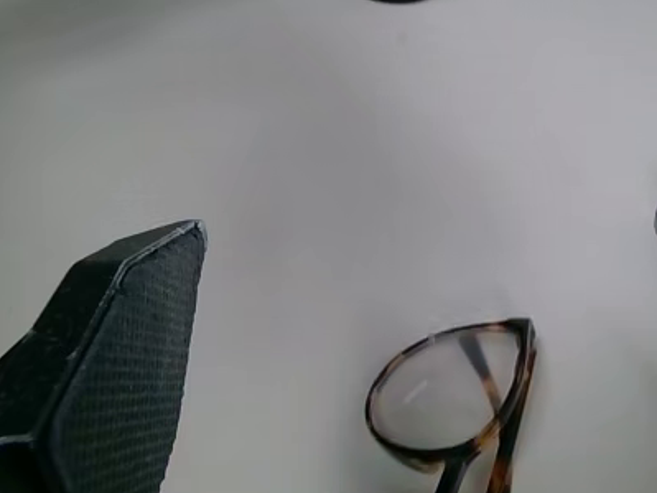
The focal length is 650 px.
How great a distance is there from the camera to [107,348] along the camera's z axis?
0.228 ft

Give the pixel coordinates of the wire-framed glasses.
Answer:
[433,465]

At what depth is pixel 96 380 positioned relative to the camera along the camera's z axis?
67 mm

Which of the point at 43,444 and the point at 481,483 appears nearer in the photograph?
the point at 43,444

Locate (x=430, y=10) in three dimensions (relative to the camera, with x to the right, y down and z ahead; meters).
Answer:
(0.062, -0.143, 0.381)

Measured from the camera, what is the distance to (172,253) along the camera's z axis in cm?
8.9

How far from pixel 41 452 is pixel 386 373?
0.150m

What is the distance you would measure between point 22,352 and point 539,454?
0.514ft

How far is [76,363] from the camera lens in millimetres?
64

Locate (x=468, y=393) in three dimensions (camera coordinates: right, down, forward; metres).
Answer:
(0.043, 0.044, 0.197)

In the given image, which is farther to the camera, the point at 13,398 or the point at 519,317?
the point at 519,317

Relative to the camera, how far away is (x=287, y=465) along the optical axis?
18.0 cm

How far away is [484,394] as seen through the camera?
197 mm

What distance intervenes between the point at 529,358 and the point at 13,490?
16.8cm

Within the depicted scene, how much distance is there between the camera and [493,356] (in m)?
0.207

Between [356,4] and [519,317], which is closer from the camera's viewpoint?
[519,317]

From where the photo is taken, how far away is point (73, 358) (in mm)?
65

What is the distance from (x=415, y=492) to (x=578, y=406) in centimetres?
5.9
